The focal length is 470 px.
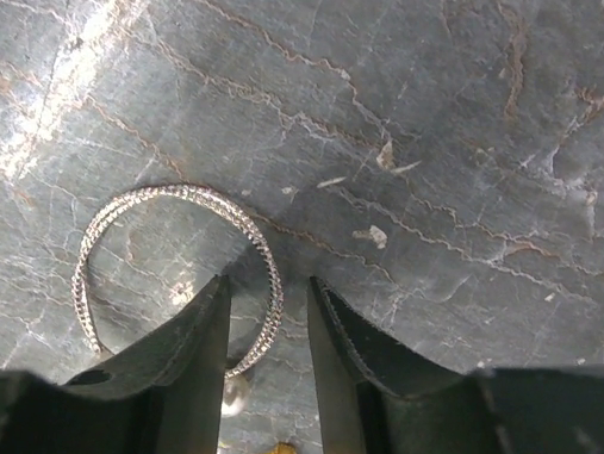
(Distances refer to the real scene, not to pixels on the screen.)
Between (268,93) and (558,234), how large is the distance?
0.329 ft

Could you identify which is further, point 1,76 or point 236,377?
point 236,377

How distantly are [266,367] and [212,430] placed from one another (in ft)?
0.197

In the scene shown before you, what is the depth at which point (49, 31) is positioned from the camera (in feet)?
0.395

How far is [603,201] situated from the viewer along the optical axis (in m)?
0.147

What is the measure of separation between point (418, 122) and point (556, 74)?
0.129ft

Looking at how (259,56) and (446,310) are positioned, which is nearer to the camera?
(259,56)

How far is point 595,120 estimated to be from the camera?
0.138 m

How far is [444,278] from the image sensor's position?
15.5 cm

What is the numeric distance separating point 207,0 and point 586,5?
100 mm

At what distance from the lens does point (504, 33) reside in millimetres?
127

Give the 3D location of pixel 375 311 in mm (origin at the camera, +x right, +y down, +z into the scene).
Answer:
(24, 28, 158)

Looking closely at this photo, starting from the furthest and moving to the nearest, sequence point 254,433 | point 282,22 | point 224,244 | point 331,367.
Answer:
point 254,433 → point 224,244 → point 282,22 → point 331,367

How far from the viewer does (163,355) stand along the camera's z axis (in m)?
0.085

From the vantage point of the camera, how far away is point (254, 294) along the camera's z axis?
0.154m

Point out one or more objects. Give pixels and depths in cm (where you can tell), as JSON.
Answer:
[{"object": "pale bead", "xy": [235, 395], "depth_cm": 16.7}, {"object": "silvery wire bangle", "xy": [181, 191]}]

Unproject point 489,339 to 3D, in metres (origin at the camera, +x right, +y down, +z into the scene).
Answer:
(0.064, 0.039, 0.165)

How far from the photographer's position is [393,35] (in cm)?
12.6
